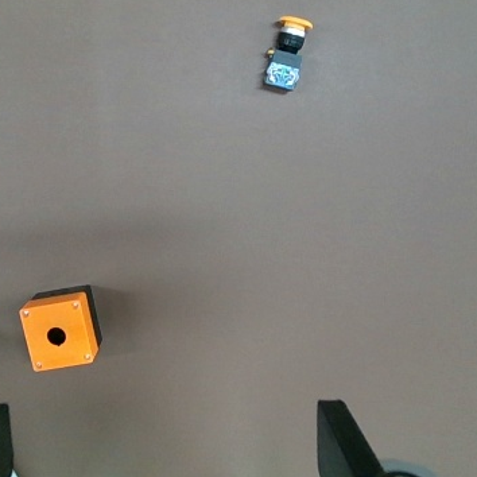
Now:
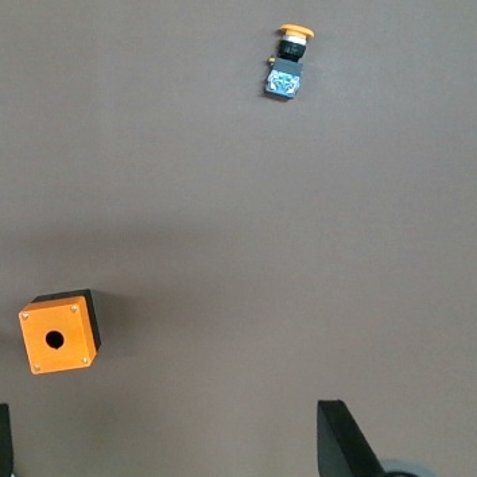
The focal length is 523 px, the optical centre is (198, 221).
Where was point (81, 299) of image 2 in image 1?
[82, 295]
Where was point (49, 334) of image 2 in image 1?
[50, 331]
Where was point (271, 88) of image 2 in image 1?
[270, 80]
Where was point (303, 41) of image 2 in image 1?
[302, 32]
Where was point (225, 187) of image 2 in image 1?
[225, 181]
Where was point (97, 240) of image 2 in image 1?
[97, 235]
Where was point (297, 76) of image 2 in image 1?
[296, 68]
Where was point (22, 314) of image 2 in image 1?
[23, 311]
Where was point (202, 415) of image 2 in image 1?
[205, 409]
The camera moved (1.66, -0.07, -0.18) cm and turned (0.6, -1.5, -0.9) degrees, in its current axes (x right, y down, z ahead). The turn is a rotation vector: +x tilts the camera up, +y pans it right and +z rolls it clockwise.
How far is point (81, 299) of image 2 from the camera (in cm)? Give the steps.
In image 1: (82, 295)
Lens distortion: small
With the camera's turn undone = (82, 295) rotated by (-0.6, 1.5, 0.9) degrees = (95, 298)
Shift in x = 95 - 81 = 14 px
Pixels from centre = 95 - 198 = -103 px
Depth = (focal length × move right - pixels from centre × move ahead) / shift = (523 × 1.66 - (-103) × (-0.18)) / 14 = (868.18 - 18.54) / 14 = 849.64 / 14 = 60.7 cm
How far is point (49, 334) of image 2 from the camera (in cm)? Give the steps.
In image 1: (50, 331)
Lens distortion: small
With the camera's turn undone = (50, 331) rotated by (-0.6, 1.5, 0.9) degrees = (63, 334)
Shift in x = 63 - 49 = 14 px
Pixels from centre = 63 - 198 = -135 px
Depth = (focal length × move right - pixels from centre × move ahead) / shift = (523 × 1.66 - (-135) × (-0.18)) / 14 = (868.18 - 24.3) / 14 = 843.88 / 14 = 60.3 cm
